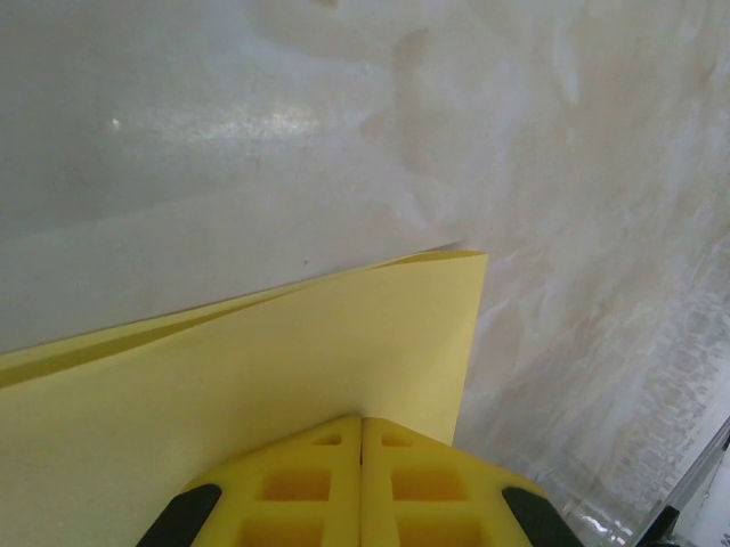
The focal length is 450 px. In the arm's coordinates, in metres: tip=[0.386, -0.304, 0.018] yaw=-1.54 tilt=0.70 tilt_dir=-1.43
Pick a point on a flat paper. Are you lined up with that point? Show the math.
Flat paper: pixel (285, 365)
Going straight down, the gripper lands at: (356, 436)
Offset right in the image ~ -0.016 m
Offset up in the image ~ 0.025 m
Image right, in the arm's axes = (cos(yaw), sin(yaw)) = (cos(-1.54), sin(-1.54)) = (0.031, -1.000)
Image up, in the arm's axes = (-sin(yaw), cos(yaw)) = (1.000, 0.031)
Move = offset right * image right + offset up * image up = -0.016 * (0.031, -1.000) + 0.025 * (1.000, 0.031) = (0.025, 0.017) m
Target = tip + move = (0.386, -0.304) + (0.025, 0.017) = (0.411, -0.287) m
Length of the move = sqrt(0.025**2 + 0.017**2) = 0.030 m
Lined up (within 0.02 m)? 0.030 >= 0.02, so no
